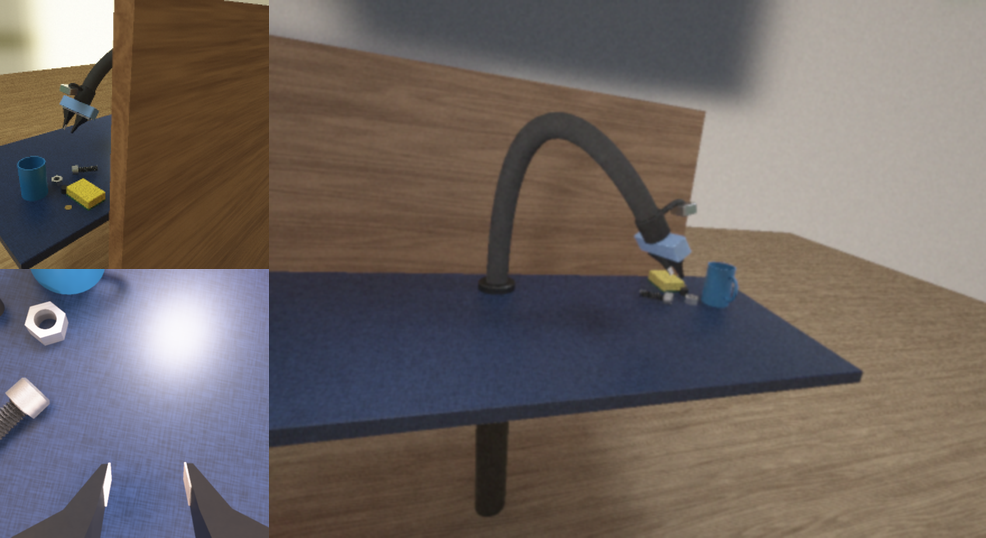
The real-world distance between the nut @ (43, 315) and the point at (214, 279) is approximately 18.2 cm.
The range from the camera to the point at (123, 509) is 23.9 cm.
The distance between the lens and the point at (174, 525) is 23.9 cm.
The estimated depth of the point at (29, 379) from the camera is 26.0 cm.
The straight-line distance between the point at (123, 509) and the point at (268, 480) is 13.5 cm.
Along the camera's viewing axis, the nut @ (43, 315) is 26.6 cm out.
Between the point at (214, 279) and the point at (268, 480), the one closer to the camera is the point at (268, 480).
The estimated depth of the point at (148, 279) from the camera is 29.1 cm.
